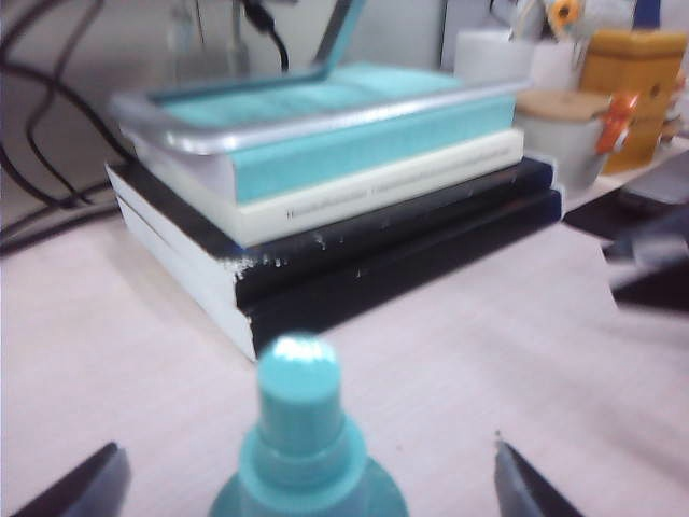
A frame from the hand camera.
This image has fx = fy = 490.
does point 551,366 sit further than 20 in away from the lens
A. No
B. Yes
A
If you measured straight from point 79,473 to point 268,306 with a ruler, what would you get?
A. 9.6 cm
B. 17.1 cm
B
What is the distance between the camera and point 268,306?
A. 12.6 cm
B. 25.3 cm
B
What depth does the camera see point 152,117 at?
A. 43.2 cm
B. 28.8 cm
B
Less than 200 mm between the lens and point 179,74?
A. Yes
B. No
B
